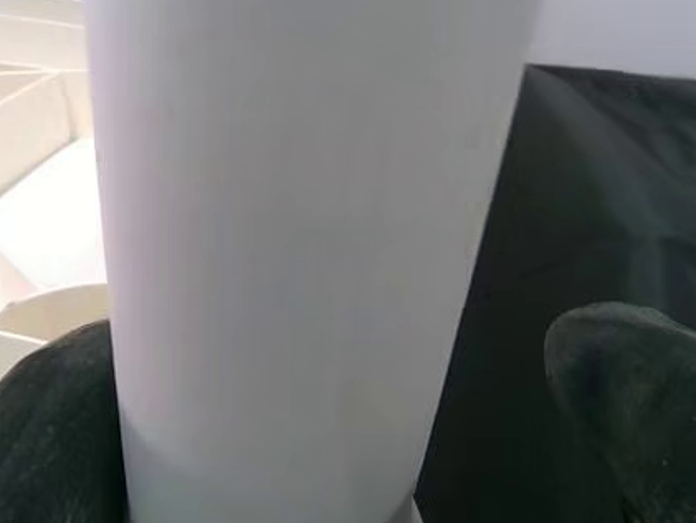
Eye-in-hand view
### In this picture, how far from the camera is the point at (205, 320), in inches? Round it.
about 2in

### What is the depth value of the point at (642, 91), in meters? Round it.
about 0.41m

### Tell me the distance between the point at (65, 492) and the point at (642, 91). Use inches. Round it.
about 16in

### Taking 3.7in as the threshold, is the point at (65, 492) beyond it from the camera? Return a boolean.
false

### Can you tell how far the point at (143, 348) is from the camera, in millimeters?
about 61mm

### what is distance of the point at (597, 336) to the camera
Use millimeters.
about 89mm

